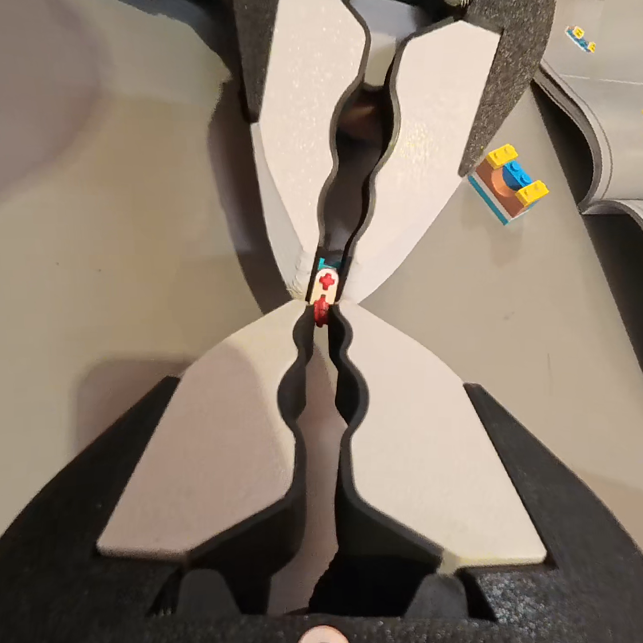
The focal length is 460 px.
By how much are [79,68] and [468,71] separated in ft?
0.59

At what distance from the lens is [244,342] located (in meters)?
0.11

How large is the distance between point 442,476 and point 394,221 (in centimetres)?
8.5

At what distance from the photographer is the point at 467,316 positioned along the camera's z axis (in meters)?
0.21

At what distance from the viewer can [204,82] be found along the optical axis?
0.755ft

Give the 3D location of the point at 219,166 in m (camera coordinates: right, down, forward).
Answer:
(-0.047, -0.071, 0.214)

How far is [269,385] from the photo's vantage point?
0.09m

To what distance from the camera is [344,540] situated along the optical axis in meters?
0.08

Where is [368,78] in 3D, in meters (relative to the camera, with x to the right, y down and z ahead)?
(0.017, -0.086, 0.167)

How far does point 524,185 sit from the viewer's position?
23.1cm

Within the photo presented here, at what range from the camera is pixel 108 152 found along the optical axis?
20.3cm

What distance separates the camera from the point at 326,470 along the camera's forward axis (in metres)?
0.17

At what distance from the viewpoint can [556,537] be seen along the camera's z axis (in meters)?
0.07

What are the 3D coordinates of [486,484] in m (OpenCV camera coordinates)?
(0.027, 0.027, 0.074)

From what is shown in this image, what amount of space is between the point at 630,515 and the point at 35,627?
223 millimetres
